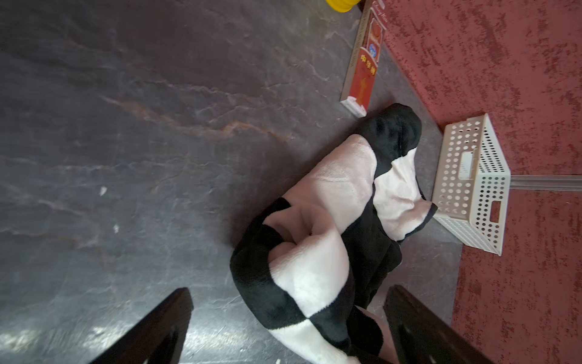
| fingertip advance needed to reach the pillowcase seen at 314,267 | 2 inches. |
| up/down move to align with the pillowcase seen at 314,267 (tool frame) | 2 inches down. |
